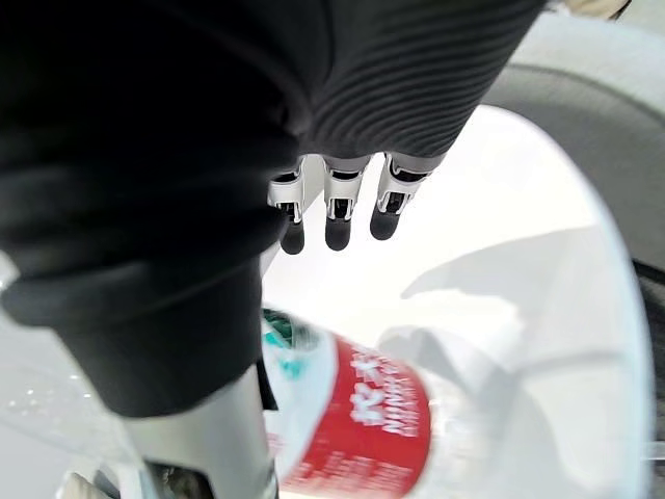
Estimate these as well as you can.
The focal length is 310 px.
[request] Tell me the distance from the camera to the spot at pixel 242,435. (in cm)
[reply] 7.2 centimetres
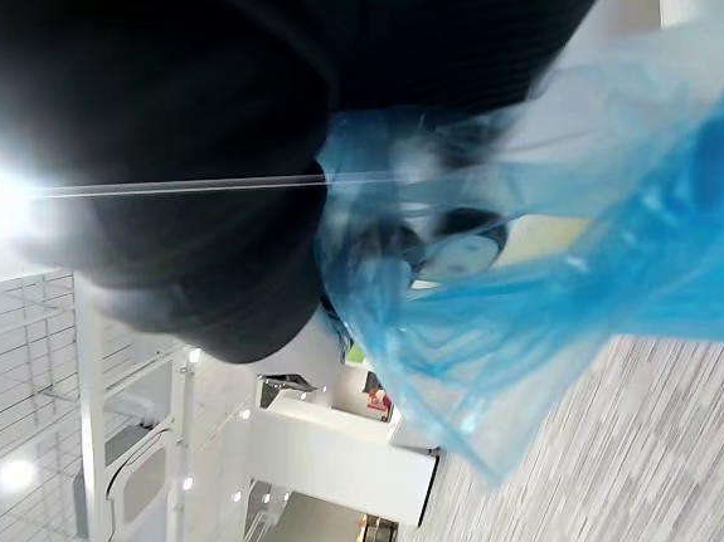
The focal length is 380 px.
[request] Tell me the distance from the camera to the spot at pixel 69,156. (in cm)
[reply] 12.0 centimetres
